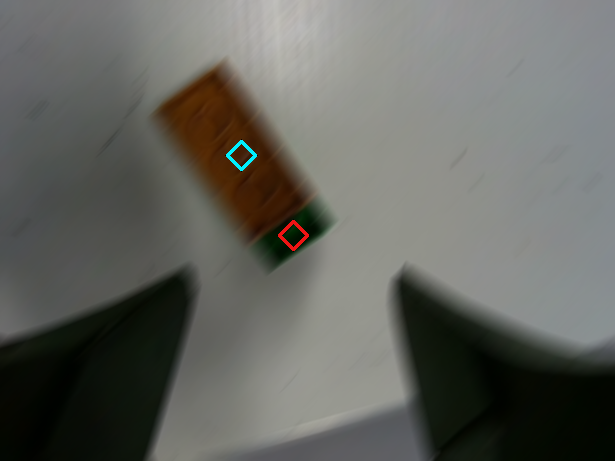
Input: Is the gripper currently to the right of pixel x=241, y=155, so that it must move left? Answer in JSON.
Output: {"value": true}
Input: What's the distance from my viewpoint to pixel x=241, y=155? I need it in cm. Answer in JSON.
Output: {"value_cm": 15.2}
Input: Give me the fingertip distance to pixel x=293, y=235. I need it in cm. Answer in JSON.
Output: {"value_cm": 2.2}
